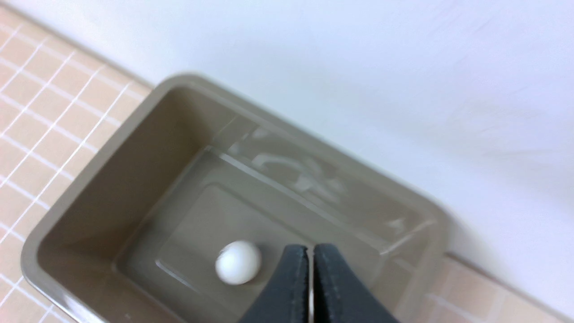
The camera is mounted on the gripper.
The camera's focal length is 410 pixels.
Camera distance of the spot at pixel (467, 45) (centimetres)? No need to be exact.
Maybe 19 centimetres.
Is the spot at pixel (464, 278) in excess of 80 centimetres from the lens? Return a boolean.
False
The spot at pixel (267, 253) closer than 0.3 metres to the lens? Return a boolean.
False
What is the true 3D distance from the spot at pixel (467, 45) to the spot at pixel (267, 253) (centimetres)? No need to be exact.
That's roughly 30 centimetres.
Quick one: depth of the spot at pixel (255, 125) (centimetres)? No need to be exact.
Its depth is about 38 centimetres.
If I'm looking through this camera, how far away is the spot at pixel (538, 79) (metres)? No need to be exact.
It's 0.18 metres away.
